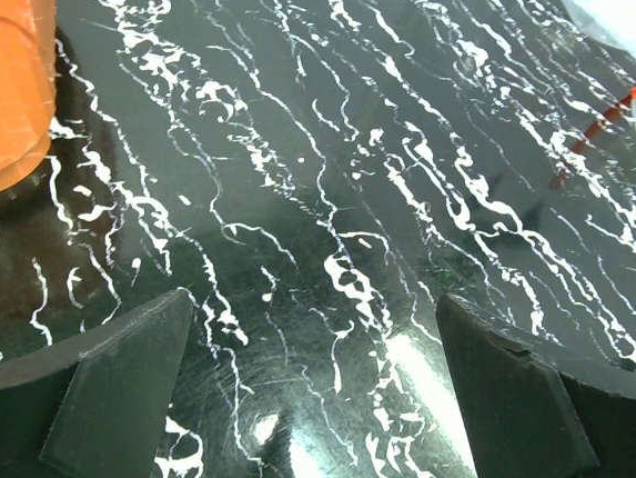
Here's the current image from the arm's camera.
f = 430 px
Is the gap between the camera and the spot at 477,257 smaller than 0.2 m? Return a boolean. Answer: false
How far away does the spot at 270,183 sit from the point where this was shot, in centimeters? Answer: Close to 34.6 cm.
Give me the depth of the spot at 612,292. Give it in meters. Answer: Somewhere near 0.383 m.
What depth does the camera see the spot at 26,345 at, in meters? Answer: The depth is 0.249 m.
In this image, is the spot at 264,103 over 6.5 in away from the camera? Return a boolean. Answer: true
